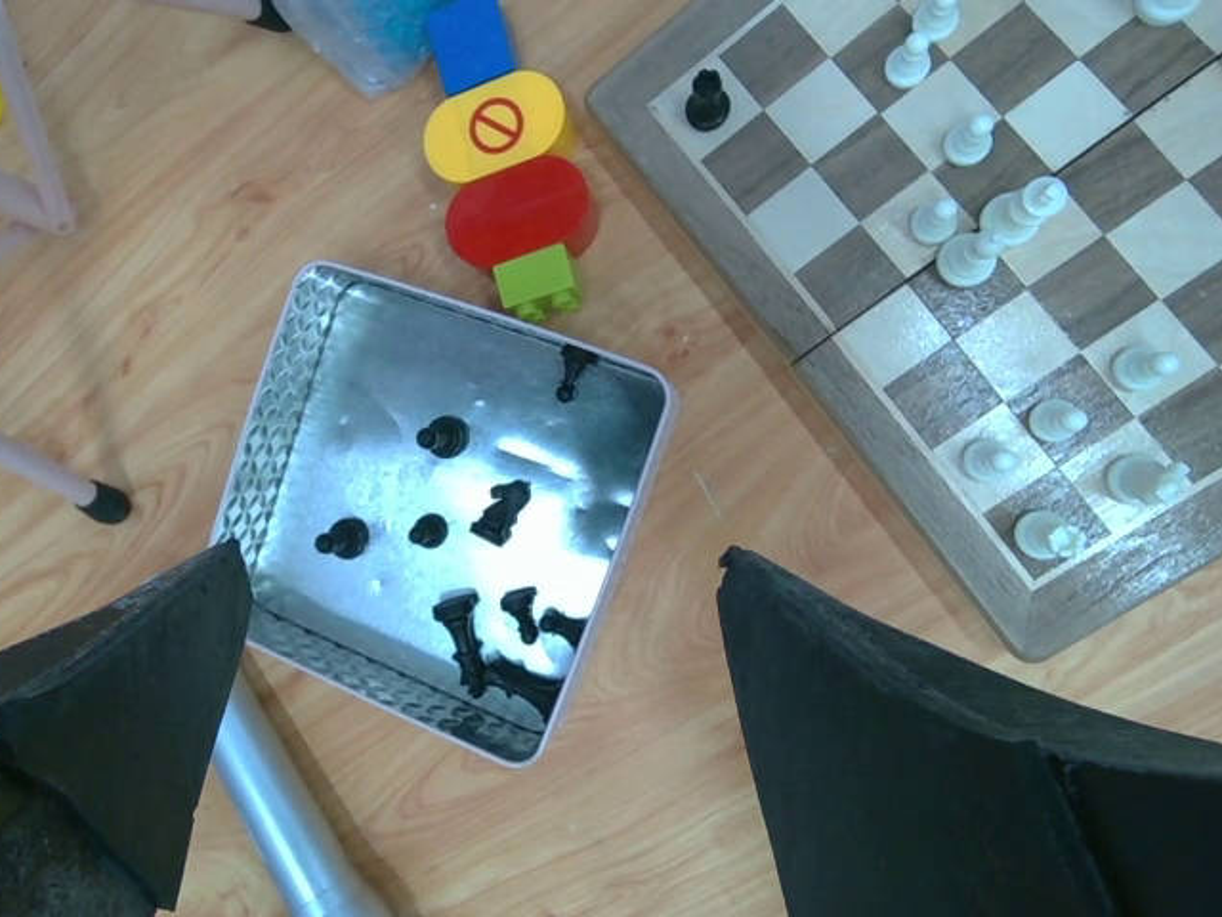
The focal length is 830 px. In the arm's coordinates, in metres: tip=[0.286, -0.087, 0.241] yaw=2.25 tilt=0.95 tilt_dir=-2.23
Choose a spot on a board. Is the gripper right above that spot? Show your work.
Board: at (1135, 106)
Where the gripper would land: (621, 525)
Offset right in the picture: about 0.180 m
Offset up in the picture: about 0.154 m
Picture right, in the arm's axes = (cos(yaw), sin(yaw)) = (cos(2.25), sin(2.25)) = (-0.628, 0.778)
Picture up, in the arm's axes = (-sin(yaw), cos(yaw)) = (-0.778, -0.628)
Move = offset right * picture right + offset up * picture up = 0.180 * (-0.628, 0.778) + 0.154 * (-0.778, -0.628) = (-0.233, 0.043) m
Goal = tip + move = (0.286, -0.087) + (-0.233, 0.043) = (0.053, -0.044) m
Distance to move = sqrt((-0.233)^2 + 0.043^2) = 0.237 m
Lined up (within 0.02 m)? 0.237 >= 0.02, so no
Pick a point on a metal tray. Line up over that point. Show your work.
Metal tray: at (388, 358)
Where the gripper would land: (621, 525)
Offset right in the picture: about -0.118 m
Offset up in the picture: about 0.075 m
Picture right, in the arm's axes = (cos(yaw), sin(yaw)) = (cos(2.25), sin(2.25)) = (-0.628, 0.778)
Picture up, in the arm's axes = (-sin(yaw), cos(yaw)) = (-0.778, -0.628)
Move = offset right * picture right + offset up * picture up = -0.118 * (-0.628, 0.778) + 0.075 * (-0.778, -0.628) = (0.016, -0.139) m
Goal = tip + move = (0.286, -0.087) + (0.016, -0.139) = (0.302, -0.226) m
Distance to move = sqrt(0.016^2 + (-0.139)^2) = 0.140 m
Lined up to begin with (within 0.02 m)? 0.140 >= 0.02, so no
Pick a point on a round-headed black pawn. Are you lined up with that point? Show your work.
Round-headed black pawn: at (443, 438)
Where the gripper would land: (621, 525)
Offset right in the picture: about -0.089 m
Offset up in the picture: about 0.036 m
Picture right, in the arm's axes = (cos(yaw), sin(yaw)) = (cos(2.25), sin(2.25)) = (-0.628, 0.778)
Picture up, in the arm's axes = (-sin(yaw), cos(yaw)) = (-0.778, -0.628)
Move = offset right * picture right + offset up * picture up = -0.089 * (-0.628, 0.778) + 0.036 * (-0.778, -0.628) = (0.028, -0.092) m
Goal = tip + move = (0.286, -0.087) + (0.028, -0.092) = (0.314, -0.179) m
Distance to move = sqrt(0.028^2 + (-0.092)^2) = 0.096 m
Lined up (within 0.02 m)? 0.096 >= 0.02, so no
